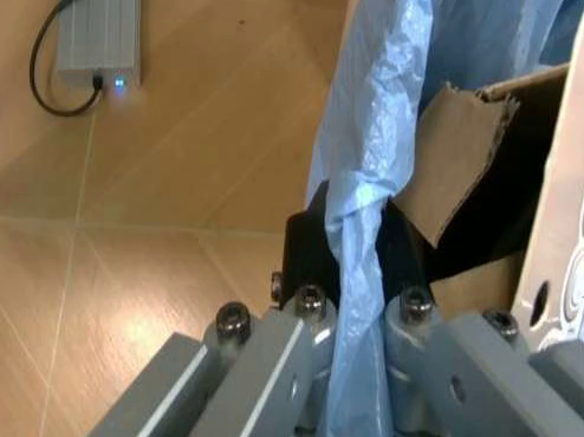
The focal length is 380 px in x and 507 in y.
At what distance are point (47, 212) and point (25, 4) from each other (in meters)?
0.319

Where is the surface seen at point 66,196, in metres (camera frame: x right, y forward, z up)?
(-0.380, 0.663, 0.028)

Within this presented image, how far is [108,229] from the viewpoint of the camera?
66.1 centimetres

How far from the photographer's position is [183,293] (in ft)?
2.144

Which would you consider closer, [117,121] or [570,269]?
[570,269]

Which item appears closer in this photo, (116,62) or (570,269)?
(570,269)

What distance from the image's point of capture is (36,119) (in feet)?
2.249

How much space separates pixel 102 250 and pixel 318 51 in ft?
1.647

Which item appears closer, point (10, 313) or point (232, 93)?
point (10, 313)

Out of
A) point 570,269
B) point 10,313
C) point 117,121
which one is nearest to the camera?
point 570,269

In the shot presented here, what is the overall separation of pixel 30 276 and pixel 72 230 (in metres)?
0.079

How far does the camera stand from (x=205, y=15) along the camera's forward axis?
0.783 meters

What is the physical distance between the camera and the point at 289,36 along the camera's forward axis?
80.0 cm

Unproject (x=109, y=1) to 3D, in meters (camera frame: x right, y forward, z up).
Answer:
(-0.337, 0.713, 0.300)

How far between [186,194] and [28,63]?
0.339m

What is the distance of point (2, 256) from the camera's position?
62.9cm

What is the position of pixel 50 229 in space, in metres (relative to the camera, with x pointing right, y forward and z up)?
(-0.397, 0.648, -0.013)

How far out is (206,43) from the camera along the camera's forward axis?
2.522ft

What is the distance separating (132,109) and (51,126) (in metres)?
0.136

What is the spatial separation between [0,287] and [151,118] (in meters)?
0.310

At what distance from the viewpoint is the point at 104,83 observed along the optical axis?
0.714 meters

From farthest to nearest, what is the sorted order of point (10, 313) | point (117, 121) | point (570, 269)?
point (117, 121) > point (10, 313) > point (570, 269)

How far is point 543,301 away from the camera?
2.89 inches
